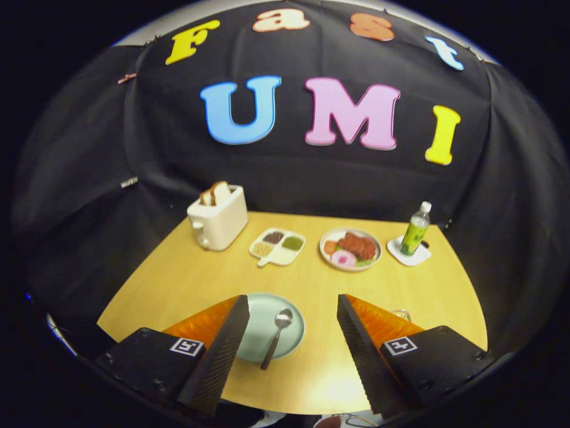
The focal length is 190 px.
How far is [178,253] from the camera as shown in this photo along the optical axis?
635mm

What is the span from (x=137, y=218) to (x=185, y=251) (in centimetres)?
43.8

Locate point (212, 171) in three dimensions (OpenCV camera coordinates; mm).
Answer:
(-318, -214, 792)

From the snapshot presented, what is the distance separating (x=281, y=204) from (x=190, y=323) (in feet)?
2.498

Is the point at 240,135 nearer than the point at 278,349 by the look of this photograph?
No

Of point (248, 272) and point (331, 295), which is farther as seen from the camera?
point (248, 272)

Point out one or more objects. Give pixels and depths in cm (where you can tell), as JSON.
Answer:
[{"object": "cream toaster", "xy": [218, 221], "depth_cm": 58.7}, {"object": "wire cutlery holder", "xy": [403, 312]}, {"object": "green bottle", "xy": [415, 232], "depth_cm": 46.5}, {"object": "pale green plate", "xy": [291, 327], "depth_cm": 36.5}]

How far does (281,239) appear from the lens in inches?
26.50

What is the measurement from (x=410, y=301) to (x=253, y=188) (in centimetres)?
74.1

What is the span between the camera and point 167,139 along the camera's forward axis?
710 millimetres

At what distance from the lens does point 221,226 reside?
0.605 meters

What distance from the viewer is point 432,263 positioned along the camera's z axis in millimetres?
482

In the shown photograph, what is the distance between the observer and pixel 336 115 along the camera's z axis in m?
0.580

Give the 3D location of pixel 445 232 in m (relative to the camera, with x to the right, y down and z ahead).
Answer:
(0.903, 0.107, 0.819)

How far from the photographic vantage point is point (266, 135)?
0.668 m

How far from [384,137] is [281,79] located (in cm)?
43.8

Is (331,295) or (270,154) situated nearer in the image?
(331,295)

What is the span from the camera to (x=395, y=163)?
0.642 metres
